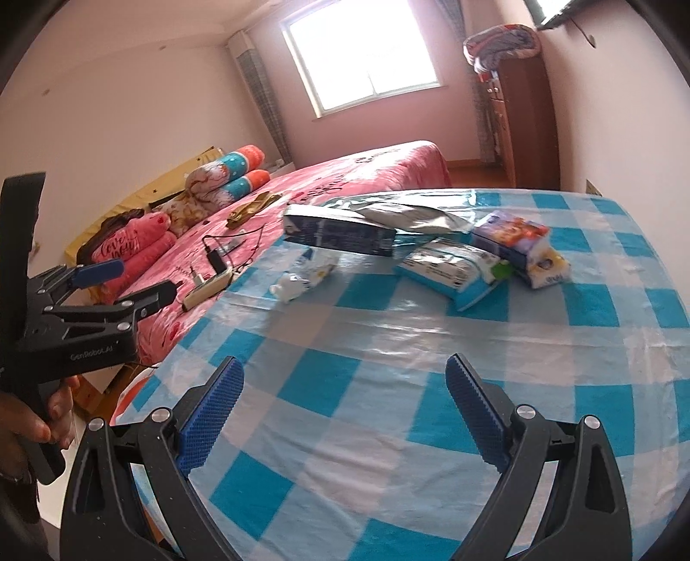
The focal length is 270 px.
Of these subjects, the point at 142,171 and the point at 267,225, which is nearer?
the point at 267,225

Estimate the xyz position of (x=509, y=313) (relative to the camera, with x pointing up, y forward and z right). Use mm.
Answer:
(-23, 194, 138)

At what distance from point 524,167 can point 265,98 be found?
9.286 feet

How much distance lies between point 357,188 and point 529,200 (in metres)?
0.650

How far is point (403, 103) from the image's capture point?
84.20 inches

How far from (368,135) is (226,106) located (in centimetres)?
174.7

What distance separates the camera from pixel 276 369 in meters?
0.229

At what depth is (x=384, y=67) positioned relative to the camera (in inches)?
78.81

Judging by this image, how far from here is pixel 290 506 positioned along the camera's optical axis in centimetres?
12.6

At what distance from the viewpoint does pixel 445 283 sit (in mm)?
224

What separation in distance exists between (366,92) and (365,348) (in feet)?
9.710

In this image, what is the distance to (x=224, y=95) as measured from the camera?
2.330 meters

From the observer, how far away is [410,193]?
1.493 feet

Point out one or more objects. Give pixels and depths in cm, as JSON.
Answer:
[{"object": "tissue pack", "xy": [449, 270], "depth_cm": 22.0}, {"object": "white carton", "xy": [302, 278], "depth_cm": 29.9}, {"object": "box", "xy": [513, 235], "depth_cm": 21.3}]

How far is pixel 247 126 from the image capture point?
2668 millimetres

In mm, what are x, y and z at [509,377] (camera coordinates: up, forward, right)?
(-64, 153, 114)

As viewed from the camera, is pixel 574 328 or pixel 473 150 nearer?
pixel 574 328

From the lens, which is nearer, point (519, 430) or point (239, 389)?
point (519, 430)
